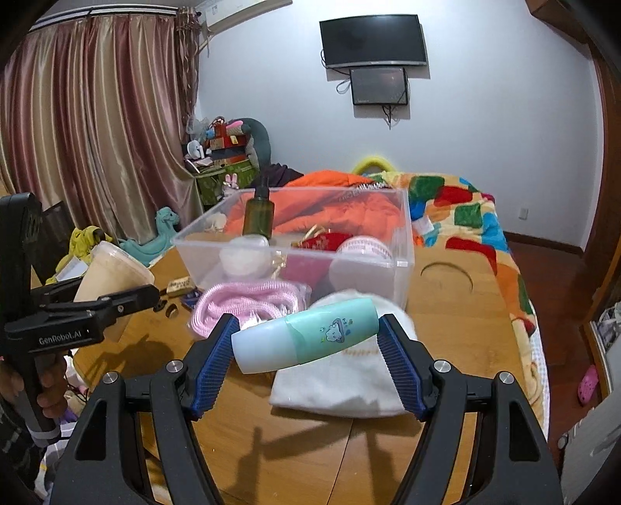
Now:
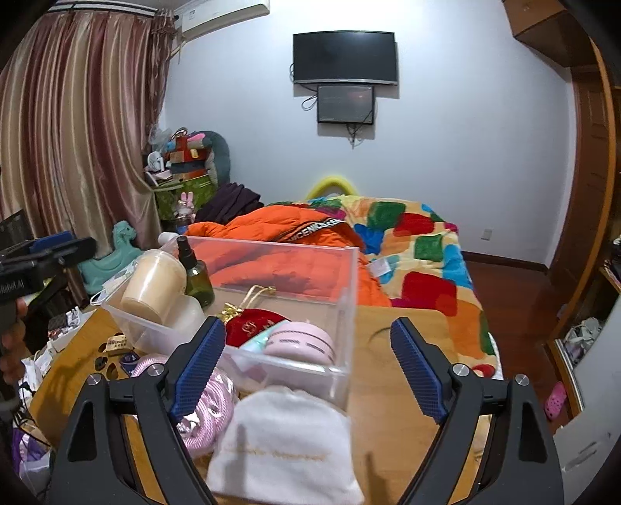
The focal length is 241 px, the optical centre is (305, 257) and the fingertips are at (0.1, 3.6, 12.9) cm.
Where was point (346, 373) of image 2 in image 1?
[409, 266]
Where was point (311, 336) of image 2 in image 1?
[375, 244]
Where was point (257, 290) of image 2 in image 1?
[319, 228]
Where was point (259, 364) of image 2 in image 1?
[332, 262]
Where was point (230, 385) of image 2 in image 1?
[303, 290]
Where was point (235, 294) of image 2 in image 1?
[295, 239]
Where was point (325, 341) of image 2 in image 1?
[387, 251]
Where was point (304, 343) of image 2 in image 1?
[370, 249]
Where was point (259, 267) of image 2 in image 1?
[316, 218]
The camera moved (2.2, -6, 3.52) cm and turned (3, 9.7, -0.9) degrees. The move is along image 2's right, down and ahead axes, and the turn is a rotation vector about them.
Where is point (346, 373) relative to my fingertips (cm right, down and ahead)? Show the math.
Match in image 1: (409, 266)
Lens distortion: too large to triangulate
Estimated depth: about 13.9 cm
Right of the camera: about 2.6 cm
Down from the camera: about 7.4 cm
From the fingertips = (right, down, depth) - fingertips = (2.6, 7.4, 13.9) - (0.1, 3.6, 12.9) = (2.5, 3.8, 1.0) cm
Between the fingers? no
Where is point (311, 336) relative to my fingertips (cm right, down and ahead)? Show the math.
Match in image 1: (375, 244)
Lens distortion: small
Corrected for the turn = (375, 244) rotated by (-3, -9.7, 0.9) degrees = (332, 258)
Parallax in y = 258 - 336 = -78 px
Pixels from centre = 258 - 257 = 1 px
Depth = (focal length * move down - pixels from centre * move ahead) / parallax = (241 * (-6) - 1 * 3.52) / (-78) = (-1446 - 3.52) / (-78) = -1449.52 / (-78) = 18.6 cm
Right of the camera: about 0.4 cm
Down from the camera: about 6.3 cm
From the fingertips = (right, down, depth) - fingertips = (0.4, 6.3, 18.6) - (0.1, 3.6, 12.9) = (0.3, 2.7, 5.7) cm
Between the fingers? no
